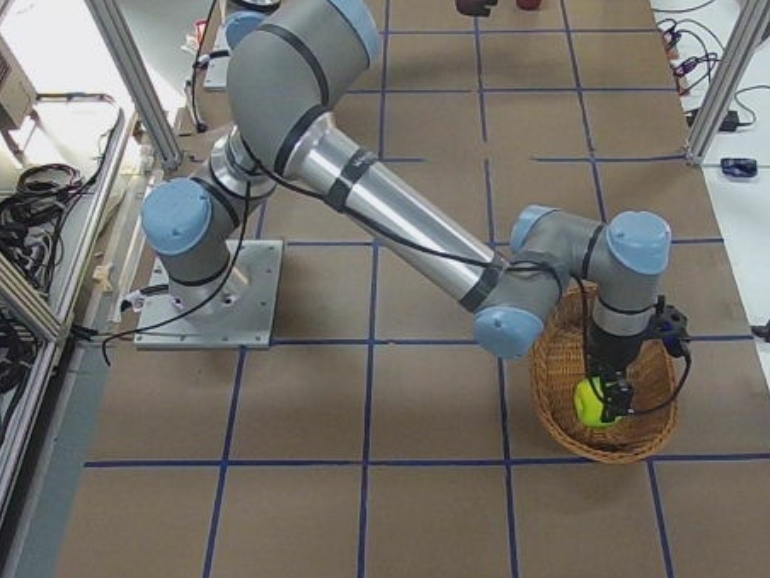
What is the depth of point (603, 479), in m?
1.05
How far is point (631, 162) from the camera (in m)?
1.42
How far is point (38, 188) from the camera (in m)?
2.28
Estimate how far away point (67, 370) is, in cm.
207.1
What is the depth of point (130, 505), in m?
1.03
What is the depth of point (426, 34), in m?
1.66
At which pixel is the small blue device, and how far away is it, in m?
(731, 166), 1.498 m
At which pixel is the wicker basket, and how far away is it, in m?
(561, 357), 1.144 m
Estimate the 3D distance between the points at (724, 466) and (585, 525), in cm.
26.6
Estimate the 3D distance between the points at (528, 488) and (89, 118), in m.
2.42
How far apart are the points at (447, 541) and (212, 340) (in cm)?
57.5
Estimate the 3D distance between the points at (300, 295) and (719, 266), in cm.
84.2
